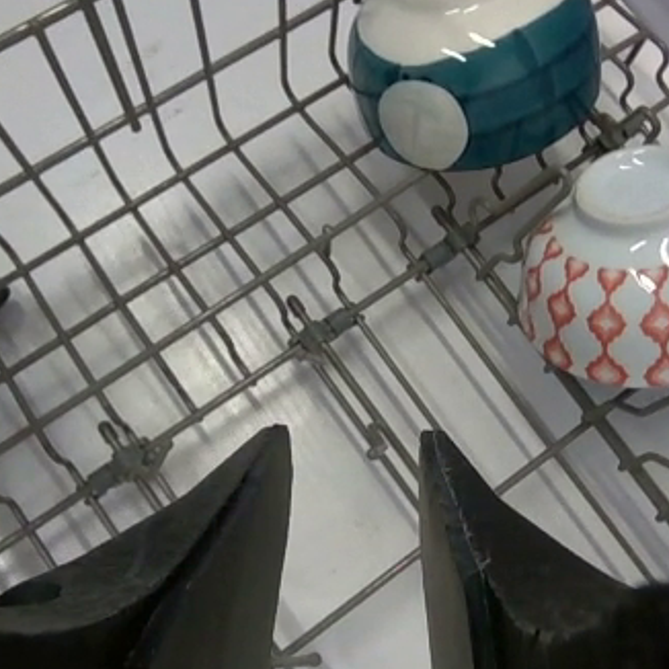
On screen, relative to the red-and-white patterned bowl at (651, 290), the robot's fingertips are lower.
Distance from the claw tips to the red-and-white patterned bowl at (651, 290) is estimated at 0.20 m.
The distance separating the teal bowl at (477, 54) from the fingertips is 0.22 m.
